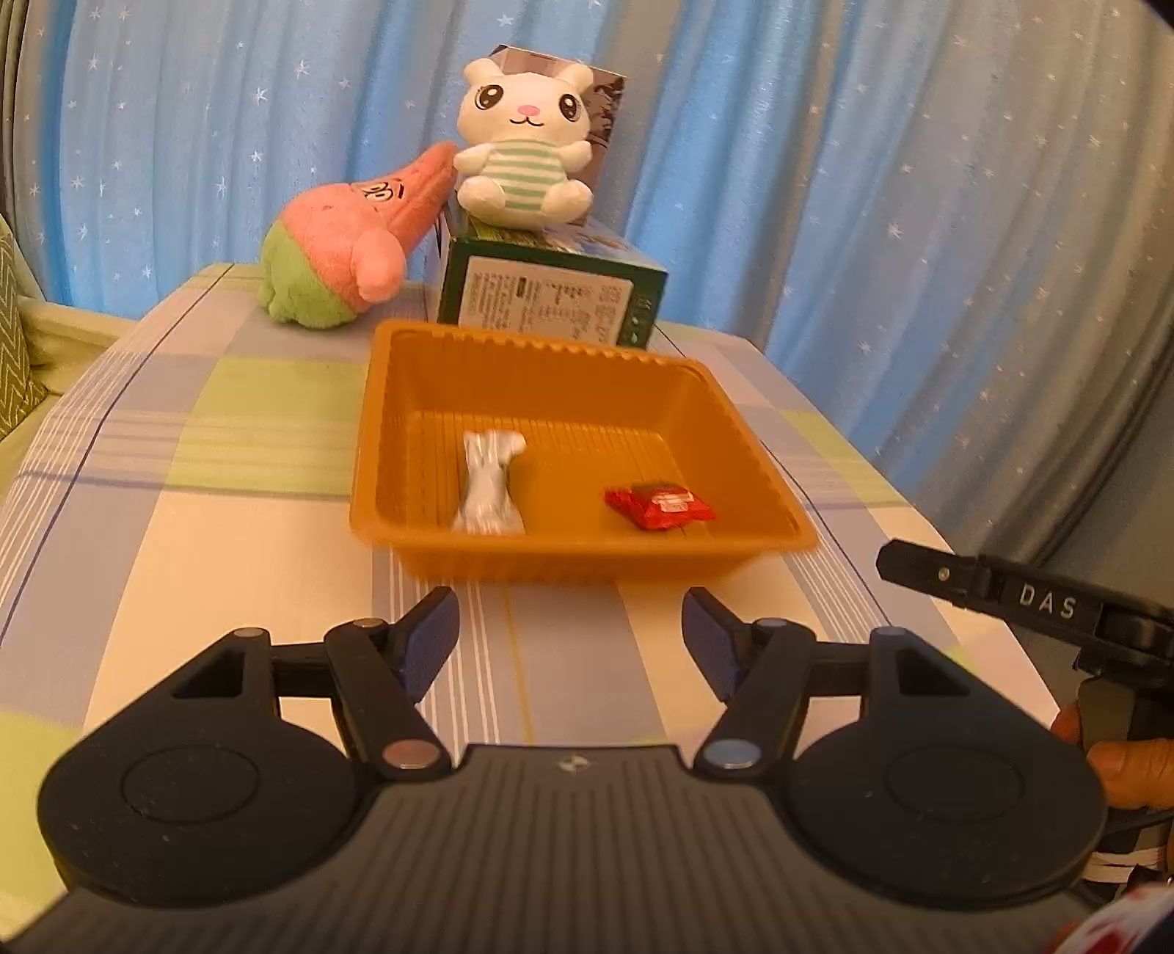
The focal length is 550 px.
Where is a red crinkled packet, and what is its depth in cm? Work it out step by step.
Location: (650, 505)
Opposite edges: (611, 506), (709, 506)
Size in the image = 709 - 611 = 98 px
Actual size ≈ 6.8 cm
Distance = focal length · actual size / size in the image = 550 · 6.8 / 98 = 38.2 cm
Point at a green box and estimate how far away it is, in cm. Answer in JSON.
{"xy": [577, 282], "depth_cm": 47.3}
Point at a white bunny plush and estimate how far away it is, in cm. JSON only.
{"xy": [527, 124], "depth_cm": 41.6}
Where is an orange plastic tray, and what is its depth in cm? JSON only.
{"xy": [601, 419], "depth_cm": 46.0}
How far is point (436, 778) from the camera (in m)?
0.056
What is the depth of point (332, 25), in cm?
54.3
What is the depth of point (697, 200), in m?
0.784
